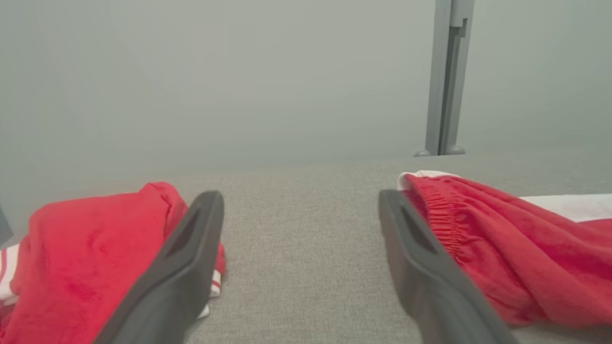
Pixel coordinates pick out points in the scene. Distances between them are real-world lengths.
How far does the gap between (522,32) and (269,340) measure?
76.3 centimetres

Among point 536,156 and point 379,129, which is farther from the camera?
point 379,129

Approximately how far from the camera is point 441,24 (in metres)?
0.728

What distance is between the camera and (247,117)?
788mm

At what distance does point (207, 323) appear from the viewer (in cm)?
26.8

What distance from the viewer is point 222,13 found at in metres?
0.695

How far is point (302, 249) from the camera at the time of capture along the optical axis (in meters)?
0.333

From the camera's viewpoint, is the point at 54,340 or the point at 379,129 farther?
the point at 379,129

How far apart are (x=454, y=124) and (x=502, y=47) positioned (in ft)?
0.586

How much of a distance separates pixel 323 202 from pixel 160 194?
158 mm

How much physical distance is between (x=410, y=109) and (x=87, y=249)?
0.673 metres

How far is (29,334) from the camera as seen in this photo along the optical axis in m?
0.208

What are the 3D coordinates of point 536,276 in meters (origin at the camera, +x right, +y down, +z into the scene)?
(0.136, 0.062, 0.232)

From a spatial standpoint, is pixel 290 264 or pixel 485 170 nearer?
pixel 290 264

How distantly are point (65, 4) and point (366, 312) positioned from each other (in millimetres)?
728

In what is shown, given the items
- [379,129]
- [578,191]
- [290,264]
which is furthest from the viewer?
[379,129]

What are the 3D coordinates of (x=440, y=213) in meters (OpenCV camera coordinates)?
(0.088, 0.027, 0.258)

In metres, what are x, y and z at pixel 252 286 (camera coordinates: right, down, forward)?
(-0.039, 0.085, 0.298)

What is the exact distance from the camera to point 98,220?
0.288 metres

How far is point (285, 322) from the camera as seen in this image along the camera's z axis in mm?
267

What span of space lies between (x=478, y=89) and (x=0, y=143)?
0.982 m

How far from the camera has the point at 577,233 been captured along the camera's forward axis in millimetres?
270

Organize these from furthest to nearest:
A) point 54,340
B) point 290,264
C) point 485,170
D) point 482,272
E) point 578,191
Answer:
point 485,170, point 578,191, point 290,264, point 482,272, point 54,340
